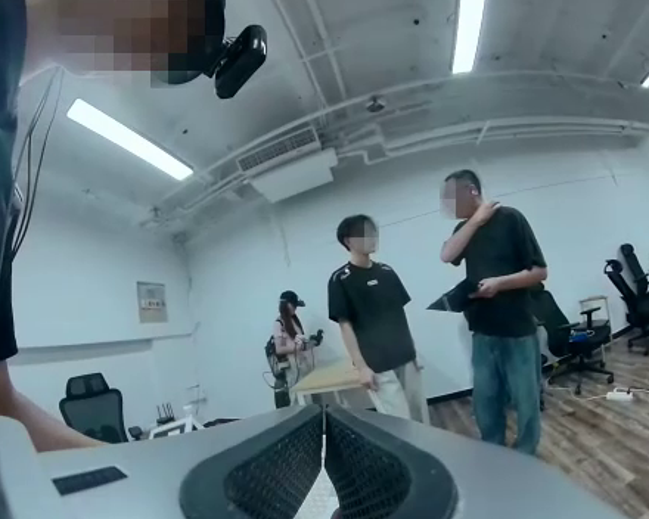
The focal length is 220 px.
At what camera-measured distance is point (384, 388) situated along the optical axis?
1.076m

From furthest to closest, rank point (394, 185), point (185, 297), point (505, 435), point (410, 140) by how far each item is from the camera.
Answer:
point (185, 297) > point (394, 185) > point (410, 140) > point (505, 435)

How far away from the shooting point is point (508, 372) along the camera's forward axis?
2.870 ft

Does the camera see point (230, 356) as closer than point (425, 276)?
No

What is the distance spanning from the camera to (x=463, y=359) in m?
2.059

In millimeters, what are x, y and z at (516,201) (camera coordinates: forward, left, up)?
(2253, -2317, 790)

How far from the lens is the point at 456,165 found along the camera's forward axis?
8.377 feet

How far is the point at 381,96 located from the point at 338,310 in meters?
1.879

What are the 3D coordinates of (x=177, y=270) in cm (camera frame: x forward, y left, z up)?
(320.5, 233.5, -11.4)

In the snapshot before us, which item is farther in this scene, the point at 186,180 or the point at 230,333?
the point at 230,333

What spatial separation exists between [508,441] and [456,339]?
119.4cm

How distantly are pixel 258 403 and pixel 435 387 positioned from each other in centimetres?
227.8

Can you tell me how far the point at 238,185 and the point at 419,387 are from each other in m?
2.925

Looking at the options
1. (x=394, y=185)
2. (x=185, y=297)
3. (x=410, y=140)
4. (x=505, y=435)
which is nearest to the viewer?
(x=505, y=435)

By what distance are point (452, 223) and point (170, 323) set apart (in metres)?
3.945

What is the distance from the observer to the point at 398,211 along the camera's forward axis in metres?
2.626

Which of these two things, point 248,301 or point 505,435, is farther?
point 248,301

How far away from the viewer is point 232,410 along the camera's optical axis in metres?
2.650

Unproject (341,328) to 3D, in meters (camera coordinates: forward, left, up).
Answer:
(1.248, -0.099, -0.394)

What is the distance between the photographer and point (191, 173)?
2003mm

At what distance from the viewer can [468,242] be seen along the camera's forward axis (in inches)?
43.65

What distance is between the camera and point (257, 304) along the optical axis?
9.404 feet

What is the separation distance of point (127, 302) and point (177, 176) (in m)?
1.716
